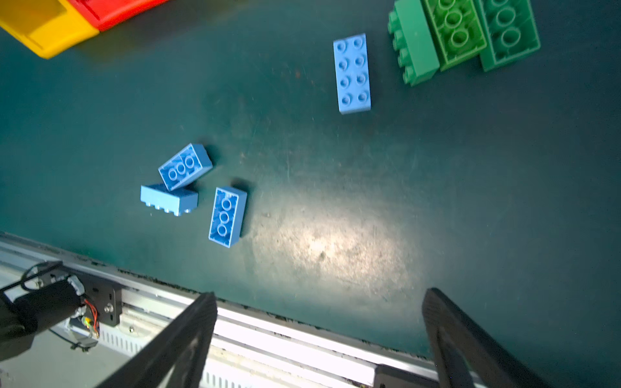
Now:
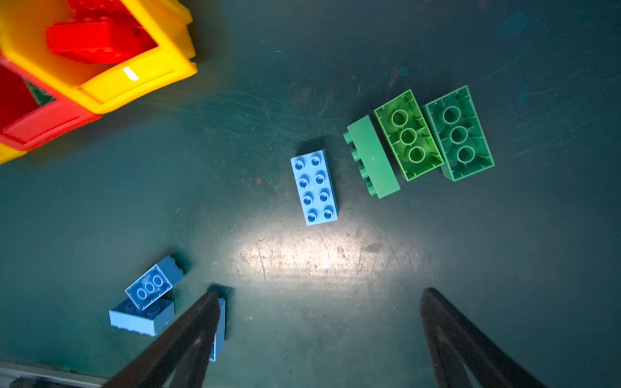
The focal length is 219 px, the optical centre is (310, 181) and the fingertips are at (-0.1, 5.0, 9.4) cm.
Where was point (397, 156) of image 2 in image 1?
[439, 37]
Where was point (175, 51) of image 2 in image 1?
out of view
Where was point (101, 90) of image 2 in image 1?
out of view
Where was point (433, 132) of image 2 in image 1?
[480, 13]
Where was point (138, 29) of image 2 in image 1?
out of view
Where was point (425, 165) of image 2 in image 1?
[467, 48]
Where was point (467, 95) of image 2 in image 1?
out of view
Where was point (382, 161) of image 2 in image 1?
[424, 37]
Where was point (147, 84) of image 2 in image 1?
out of view
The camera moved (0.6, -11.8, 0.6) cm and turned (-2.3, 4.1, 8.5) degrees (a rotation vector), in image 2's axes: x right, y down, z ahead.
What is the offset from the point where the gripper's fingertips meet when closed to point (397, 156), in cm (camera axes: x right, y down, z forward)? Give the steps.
Same point in image 1: (439, 37)
Lens distortion: small
Corrected for the turn = (439, 37) rotated by (2.3, -4.1, -8.5) degrees = (399, 13)
Shift in y = 13 − 156 = -143 px
Pixels from centre = 13 − 181 = -168 px
Depth = (focal length × move down − pixels from centre × move ahead) ÷ shift = (219 × (-11.8) − (-168) × 0.6) ÷ (-143) = (-2584.2 − (-100.8)) ÷ (-143) = -2483.4 ÷ (-143) = 17.4 cm
Right of the camera ≈ 6.8 cm
Down from the camera ≈ -1.8 cm
Offset = (right, down, depth) − fingertips = (6.8, -1.8, 17.4) − (-0.1, 5.0, 9.4) = (6.9, -6.8, 8.0) cm
If I closed now, would that point be between the fingertips? no
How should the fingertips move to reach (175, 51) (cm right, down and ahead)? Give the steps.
Same point in image 1: out of view, so can't triangulate
Depth ≈ 18.5 cm
Right of the camera ≈ -11.5 cm
Down from the camera ≈ -10.3 cm
Offset = (right, down, depth) − fingertips = (-11.5, -10.3, 18.5) − (-0.1, 5.0, 9.4) = (-11.4, -15.3, 9.1) cm
If I closed now, would that point be between the fingertips? no
